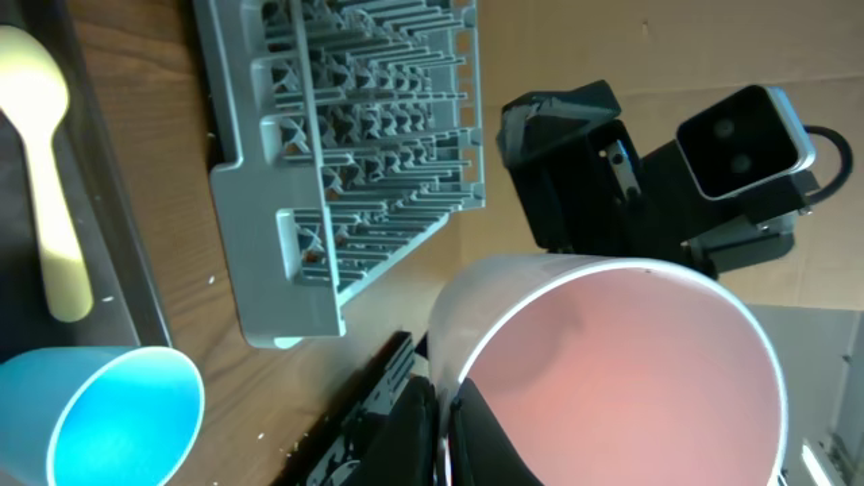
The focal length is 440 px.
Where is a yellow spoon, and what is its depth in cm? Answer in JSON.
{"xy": [34, 95], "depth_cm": 23.2}
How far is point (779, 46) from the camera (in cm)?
70.5
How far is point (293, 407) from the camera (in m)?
0.47
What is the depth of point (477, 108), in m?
0.74
